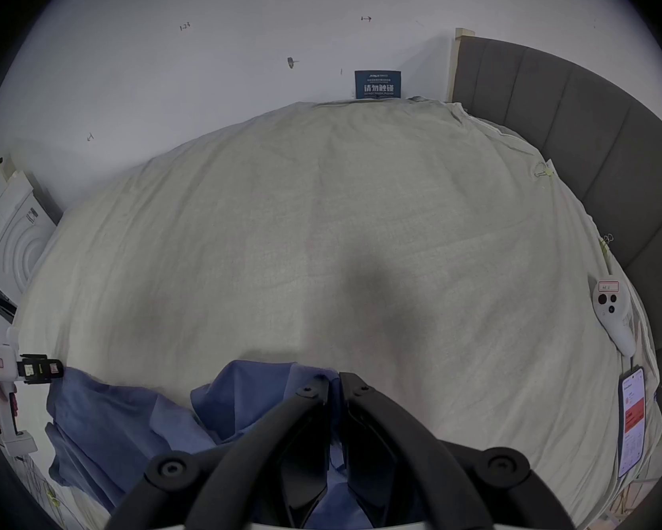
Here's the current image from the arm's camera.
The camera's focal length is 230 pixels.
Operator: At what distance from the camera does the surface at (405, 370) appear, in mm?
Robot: Around 175 millimeters.
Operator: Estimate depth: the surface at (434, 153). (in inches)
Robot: Around 14.2 inches.
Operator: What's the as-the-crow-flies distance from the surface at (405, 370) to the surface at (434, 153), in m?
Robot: Around 0.375 meters.
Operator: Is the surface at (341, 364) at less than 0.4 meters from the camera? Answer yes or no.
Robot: Yes.
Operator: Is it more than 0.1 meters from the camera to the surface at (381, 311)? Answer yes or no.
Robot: Yes.
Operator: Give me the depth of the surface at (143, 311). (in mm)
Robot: Around 236 millimeters.
